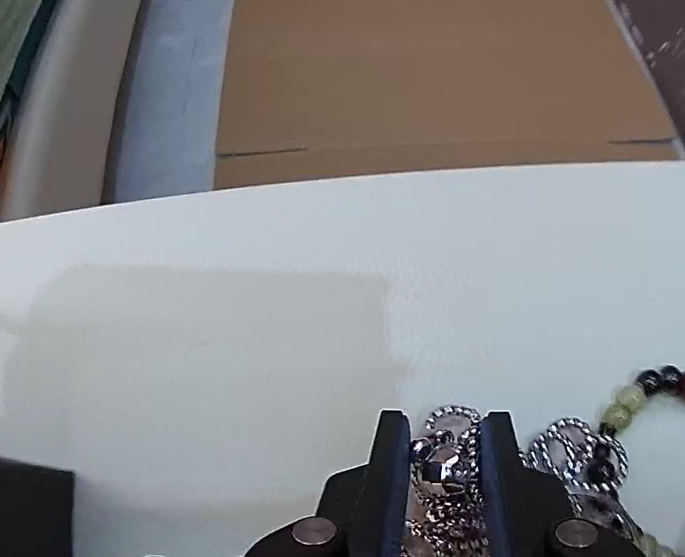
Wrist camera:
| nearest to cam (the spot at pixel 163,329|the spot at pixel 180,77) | spot at pixel 163,329 |
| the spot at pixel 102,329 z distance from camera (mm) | 143 |
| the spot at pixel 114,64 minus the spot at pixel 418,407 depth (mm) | 431 |
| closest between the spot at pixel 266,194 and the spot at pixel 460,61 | spot at pixel 266,194 |
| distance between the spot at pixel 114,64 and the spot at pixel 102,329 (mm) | 537 |
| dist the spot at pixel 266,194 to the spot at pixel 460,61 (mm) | 672 |
